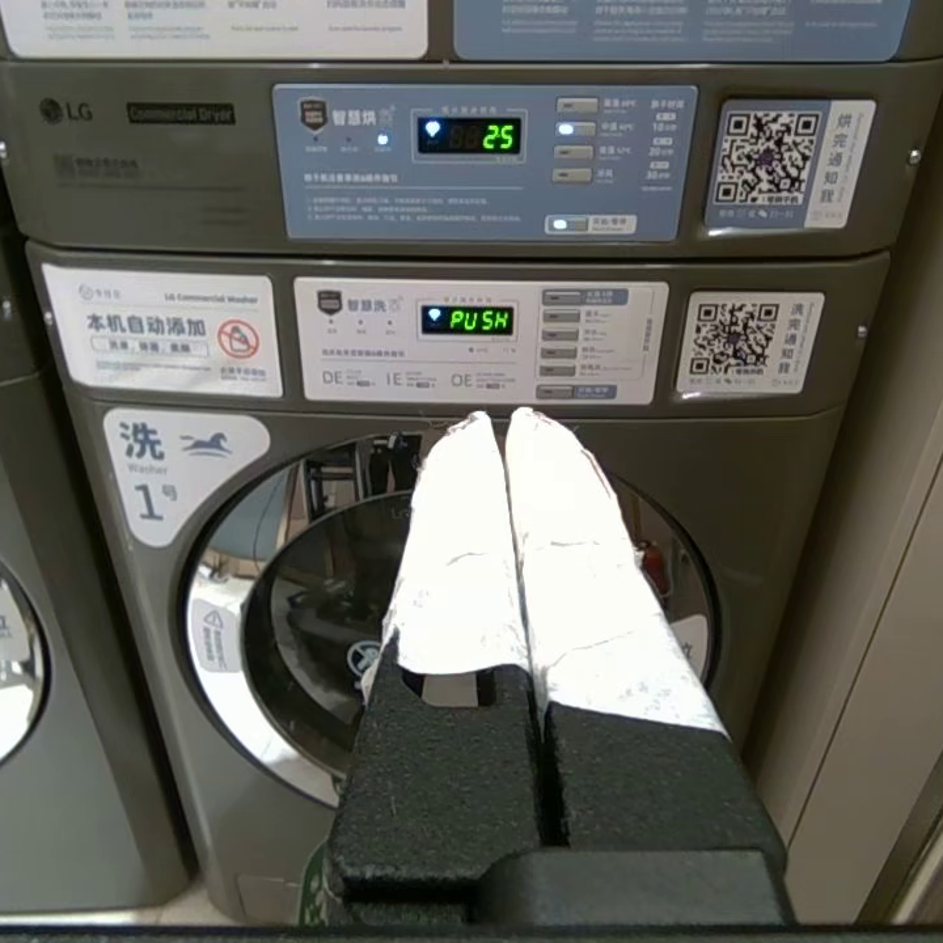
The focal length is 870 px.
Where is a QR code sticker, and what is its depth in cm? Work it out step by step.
Location: (769, 142)
Edges: (767, 206), (770, 110)
Size in pixels = √((770 − 767)² + (206 − 110)²) = 96 px
Physical size ≈ 6.3 cm
Depth = focal length × physical size ÷ size in pixels = 870 × 6.3 ÷ 96 = 57.1 cm
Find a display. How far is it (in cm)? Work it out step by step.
Location: (448, 135)
Edges: (417, 135), (520, 135)
Size in pixels = 520 − 417 = 103 px
Physical size ≈ 7.0 cm
Depth = focal length × physical size ÷ size in pixels = 870 × 7.0 ÷ 103 = 59.1 cm
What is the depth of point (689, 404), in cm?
70.4
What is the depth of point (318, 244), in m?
0.631
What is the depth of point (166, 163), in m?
0.609
